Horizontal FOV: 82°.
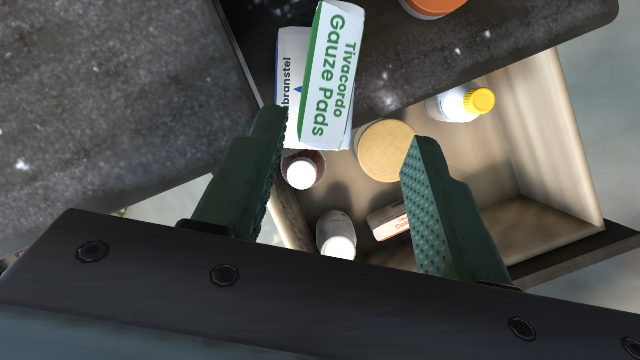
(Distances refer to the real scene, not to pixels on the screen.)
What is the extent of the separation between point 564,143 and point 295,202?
324 millimetres

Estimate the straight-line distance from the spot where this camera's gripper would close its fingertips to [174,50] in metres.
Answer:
0.127

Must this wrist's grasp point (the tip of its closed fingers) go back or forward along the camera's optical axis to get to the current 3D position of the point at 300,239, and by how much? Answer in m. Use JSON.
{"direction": "forward", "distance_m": 0.287}

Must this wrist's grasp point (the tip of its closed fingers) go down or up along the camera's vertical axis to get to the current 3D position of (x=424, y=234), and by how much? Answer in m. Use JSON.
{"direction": "down", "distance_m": 0.032}

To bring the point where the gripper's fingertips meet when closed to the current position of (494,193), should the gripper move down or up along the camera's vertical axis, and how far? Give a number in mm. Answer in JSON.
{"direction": "down", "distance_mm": 35}

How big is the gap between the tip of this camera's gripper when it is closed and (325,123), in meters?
0.035

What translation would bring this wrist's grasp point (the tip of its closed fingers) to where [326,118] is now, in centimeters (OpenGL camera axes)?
(-0.8, 1.5, -3.1)

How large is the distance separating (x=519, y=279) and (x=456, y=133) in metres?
0.218

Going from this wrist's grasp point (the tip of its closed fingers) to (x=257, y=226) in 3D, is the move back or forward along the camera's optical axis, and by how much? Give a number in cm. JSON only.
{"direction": "back", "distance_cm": 5.2}

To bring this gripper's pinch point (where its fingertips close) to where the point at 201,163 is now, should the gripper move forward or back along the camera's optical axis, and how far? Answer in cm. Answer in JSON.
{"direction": "forward", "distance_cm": 7.4}

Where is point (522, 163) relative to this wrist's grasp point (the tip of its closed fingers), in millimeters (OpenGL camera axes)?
(261, 7, -347)

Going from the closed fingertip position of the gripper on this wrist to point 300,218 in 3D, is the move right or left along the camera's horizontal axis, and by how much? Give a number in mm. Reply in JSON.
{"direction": "left", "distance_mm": 37}

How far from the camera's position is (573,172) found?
397 millimetres

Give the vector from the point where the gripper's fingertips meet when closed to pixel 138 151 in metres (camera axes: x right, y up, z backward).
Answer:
(-0.120, 0.002, -0.072)

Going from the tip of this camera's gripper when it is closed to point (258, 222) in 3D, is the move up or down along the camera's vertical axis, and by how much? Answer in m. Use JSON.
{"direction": "down", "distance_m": 0.027}

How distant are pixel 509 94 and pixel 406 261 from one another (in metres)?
0.246

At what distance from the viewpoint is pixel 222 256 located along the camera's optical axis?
0.062m

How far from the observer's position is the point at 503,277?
0.090 meters

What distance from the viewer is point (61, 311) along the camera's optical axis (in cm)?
5.0

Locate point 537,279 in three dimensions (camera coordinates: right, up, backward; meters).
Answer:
(0.224, -0.102, -0.382)
